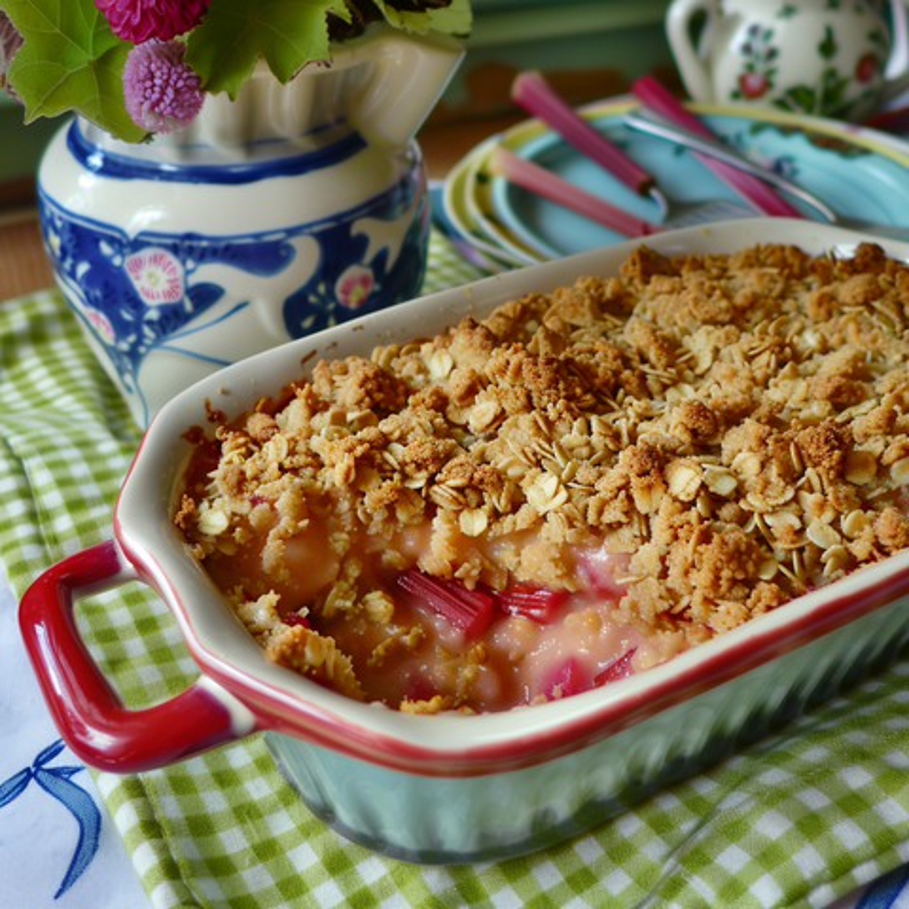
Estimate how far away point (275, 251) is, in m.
0.69
